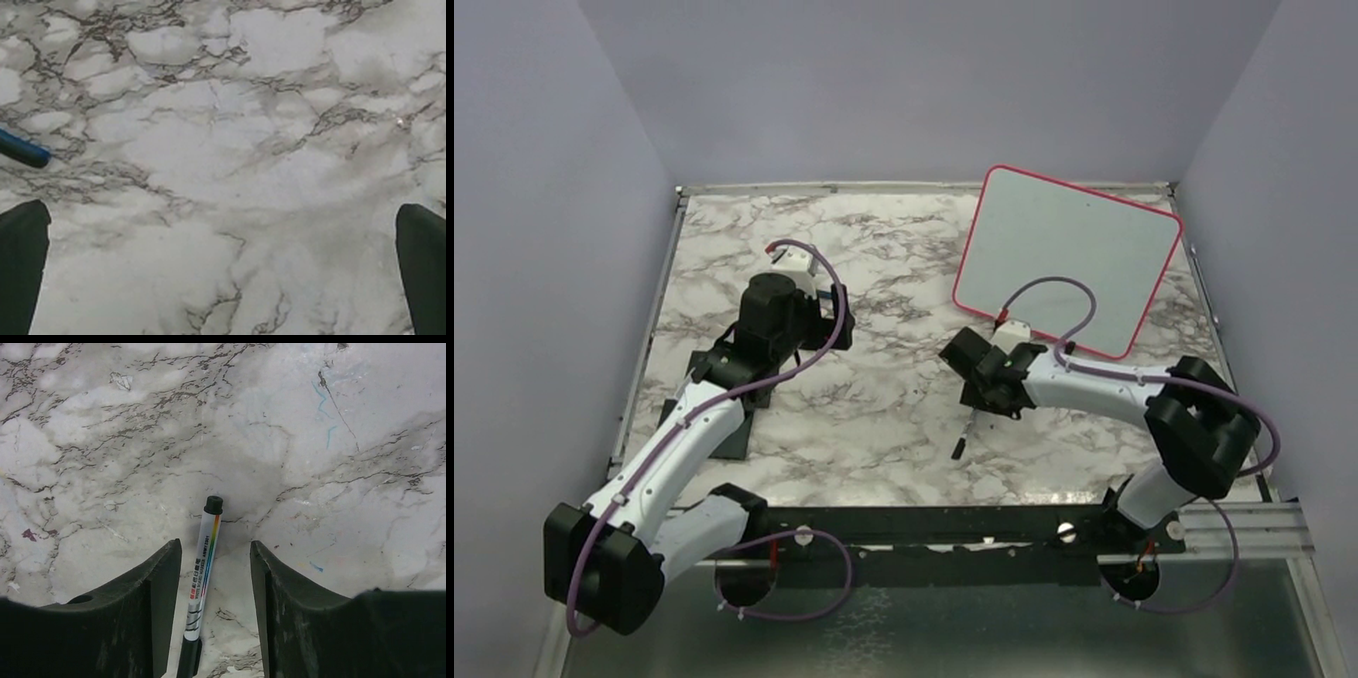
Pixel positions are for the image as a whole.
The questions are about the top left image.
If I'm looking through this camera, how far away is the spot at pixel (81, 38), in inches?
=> 12.8 inches.
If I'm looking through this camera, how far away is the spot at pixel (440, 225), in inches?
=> 4.9 inches.
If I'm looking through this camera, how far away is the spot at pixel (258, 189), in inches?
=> 12.9 inches.
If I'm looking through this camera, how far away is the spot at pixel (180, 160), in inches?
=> 12.8 inches.
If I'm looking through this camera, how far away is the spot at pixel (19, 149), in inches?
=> 11.8 inches.
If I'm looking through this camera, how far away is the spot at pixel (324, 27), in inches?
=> 13.6 inches.
